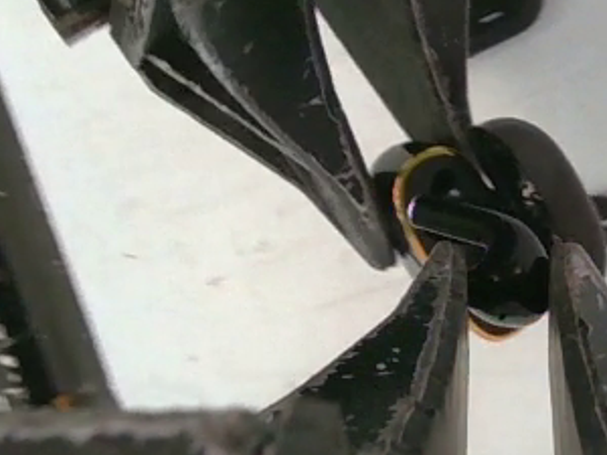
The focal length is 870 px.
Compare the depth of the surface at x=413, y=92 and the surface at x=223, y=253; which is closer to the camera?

the surface at x=413, y=92

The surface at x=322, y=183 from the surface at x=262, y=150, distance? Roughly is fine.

about 0.03 m

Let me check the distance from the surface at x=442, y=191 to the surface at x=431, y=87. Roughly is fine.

about 0.02 m

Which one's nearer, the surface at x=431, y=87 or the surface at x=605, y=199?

the surface at x=431, y=87

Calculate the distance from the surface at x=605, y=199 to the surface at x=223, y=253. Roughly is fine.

about 0.19 m

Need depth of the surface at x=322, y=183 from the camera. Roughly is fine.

about 0.21 m

